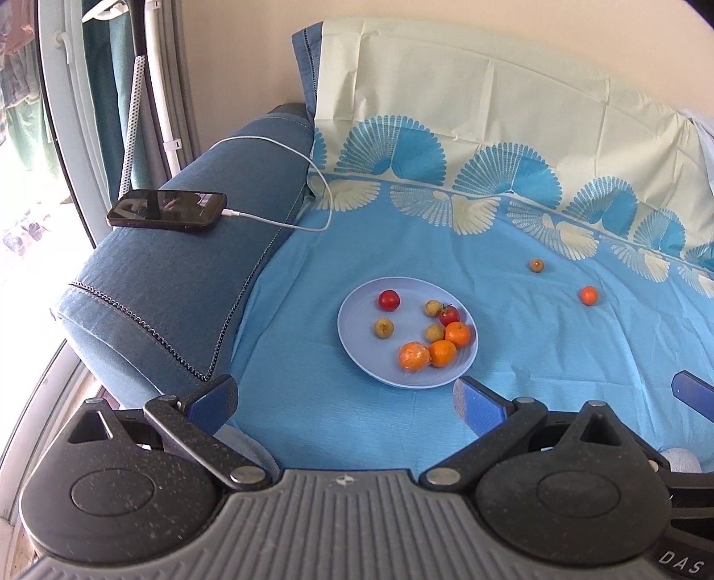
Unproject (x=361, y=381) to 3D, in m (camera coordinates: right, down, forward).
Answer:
(0.016, 0.101, 0.404)

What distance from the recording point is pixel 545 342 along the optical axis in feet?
1.480

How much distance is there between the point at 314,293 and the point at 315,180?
0.335 metres

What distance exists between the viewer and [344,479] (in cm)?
6.0

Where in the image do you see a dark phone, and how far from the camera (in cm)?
(168, 210), 36.5 cm

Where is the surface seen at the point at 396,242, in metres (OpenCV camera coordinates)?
(0.089, -0.107, 0.610)

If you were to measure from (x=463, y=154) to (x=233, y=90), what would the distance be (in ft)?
2.329

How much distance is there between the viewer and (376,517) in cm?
5.0

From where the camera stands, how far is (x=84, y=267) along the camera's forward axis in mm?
295

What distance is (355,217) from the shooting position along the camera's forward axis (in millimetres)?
671

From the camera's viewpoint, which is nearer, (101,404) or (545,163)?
(101,404)

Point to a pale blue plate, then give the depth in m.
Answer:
[357, 321], 0.463 m

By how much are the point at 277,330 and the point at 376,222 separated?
1.063 ft

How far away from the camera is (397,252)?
588 millimetres

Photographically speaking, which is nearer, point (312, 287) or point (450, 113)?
point (312, 287)

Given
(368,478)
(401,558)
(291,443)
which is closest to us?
(401,558)

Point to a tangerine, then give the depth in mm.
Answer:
[588, 295], 508 mm

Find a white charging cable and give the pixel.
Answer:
(286, 223)

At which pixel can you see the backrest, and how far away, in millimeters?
(491, 112), 616 millimeters

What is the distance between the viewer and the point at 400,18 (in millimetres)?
544

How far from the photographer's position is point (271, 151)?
566 millimetres

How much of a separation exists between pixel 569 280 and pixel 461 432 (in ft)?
1.362
